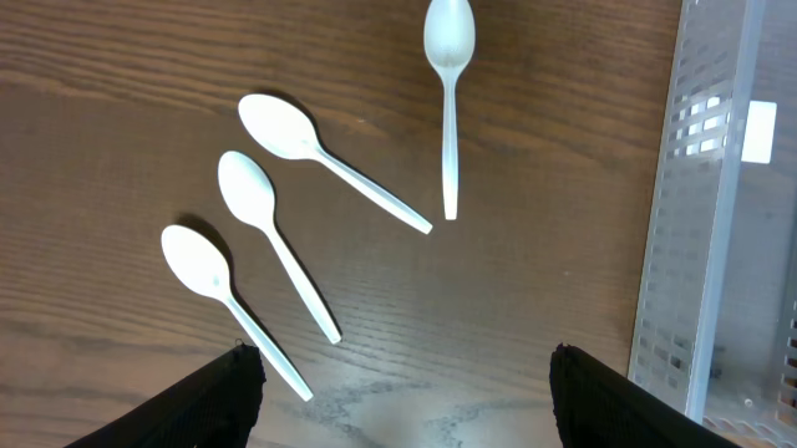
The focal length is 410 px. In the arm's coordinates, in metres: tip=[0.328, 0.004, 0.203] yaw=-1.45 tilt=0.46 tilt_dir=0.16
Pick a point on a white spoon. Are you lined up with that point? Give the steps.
White spoon: pixel (247, 191)
Where the gripper would land: (405, 270)
Offset right in the picture ≈ -0.121 m
Offset up in the picture ≈ 0.060 m
Picture right, in the arm's axes = (cos(yaw), sin(yaw)) = (cos(-1.45), sin(-1.45)) = (0.121, -0.993)
Picture up, in the arm's axes = (-sin(yaw), cos(yaw)) = (0.993, 0.121)
Move = offset right × picture right + offset up × picture up = -0.121 × (0.121, -0.993) + 0.060 × (0.993, 0.121) = (0.045, 0.127) m
New position = tip + move = (0.328, 0.004) + (0.045, 0.127) = (0.373, 0.131) m
Distance to move = √(0.045² + 0.127²) = 0.135 m
Lined up (within 0.02 m)? 0.135 ≥ 0.02, so no
